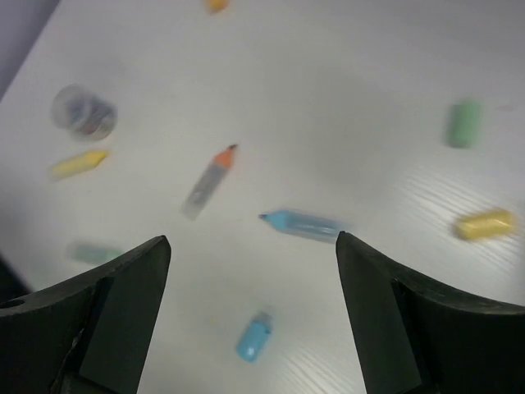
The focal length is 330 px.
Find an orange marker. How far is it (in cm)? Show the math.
Location: (221, 163)
Edge pixels: (186, 216), (234, 144)
Span in pixels = √((234 - 186)² + (216 - 144)²) = 87 px
Real span ≈ 10.4 cm
Depth = focal length × real span / span in pixels = 330 × 10.4 / 87 = 39.4 cm
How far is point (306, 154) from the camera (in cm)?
36.3
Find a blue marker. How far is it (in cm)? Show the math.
Location: (289, 222)
Edge pixels: (300, 235), (305, 214)
Span in pixels = √((305 - 300)² + (235 - 214)²) = 22 px
Real span ≈ 2.3 cm
Depth = focal length × real span / span in pixels = 330 × 2.3 / 22 = 34.5 cm
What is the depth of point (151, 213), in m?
0.41
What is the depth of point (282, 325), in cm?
34.5
